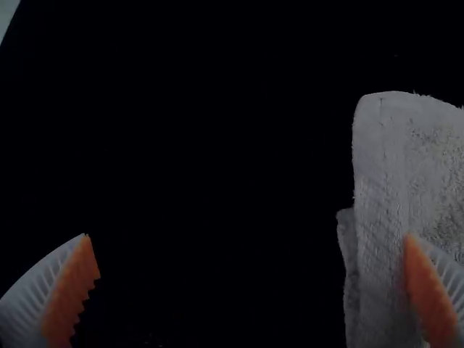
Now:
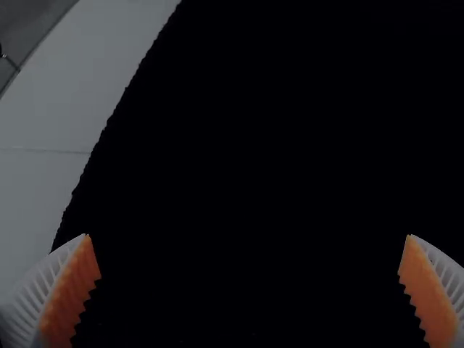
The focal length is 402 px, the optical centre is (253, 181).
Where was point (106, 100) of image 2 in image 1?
out of view
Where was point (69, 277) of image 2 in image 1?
on the gripper
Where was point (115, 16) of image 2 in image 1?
out of view
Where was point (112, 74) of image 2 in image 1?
out of view
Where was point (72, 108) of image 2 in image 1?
out of view
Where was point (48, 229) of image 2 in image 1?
out of view
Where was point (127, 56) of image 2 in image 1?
out of view
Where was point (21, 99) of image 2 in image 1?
out of view
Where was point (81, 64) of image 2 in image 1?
out of view
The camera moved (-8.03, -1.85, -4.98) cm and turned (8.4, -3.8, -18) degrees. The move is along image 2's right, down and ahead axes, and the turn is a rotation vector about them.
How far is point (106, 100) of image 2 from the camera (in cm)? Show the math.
Match in image 1: out of view, so can't triangulate
Depth ≈ 36.1 cm
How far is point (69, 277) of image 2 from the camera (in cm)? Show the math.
Match in image 1: it moves with the camera, so can't triangulate
Depth ≈ 9.9 cm
